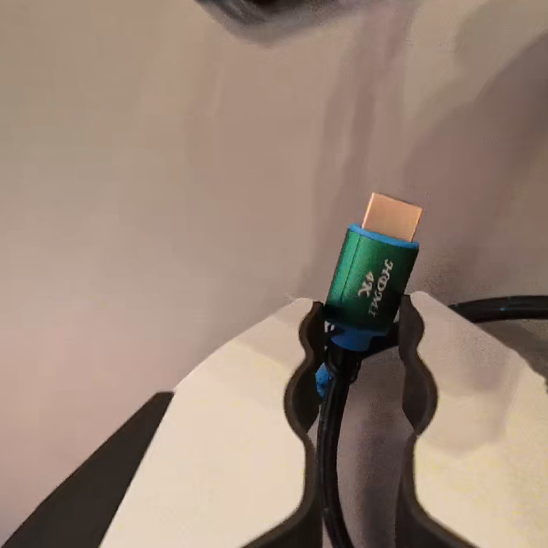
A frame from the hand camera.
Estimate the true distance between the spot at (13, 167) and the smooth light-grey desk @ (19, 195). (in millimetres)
11 mm
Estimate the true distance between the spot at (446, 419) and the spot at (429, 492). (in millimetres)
16 mm
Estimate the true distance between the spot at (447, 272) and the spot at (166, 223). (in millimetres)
103 mm
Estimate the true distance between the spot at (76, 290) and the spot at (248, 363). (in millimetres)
123 mm
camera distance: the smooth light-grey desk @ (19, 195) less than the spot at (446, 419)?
No
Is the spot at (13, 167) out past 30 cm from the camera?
No
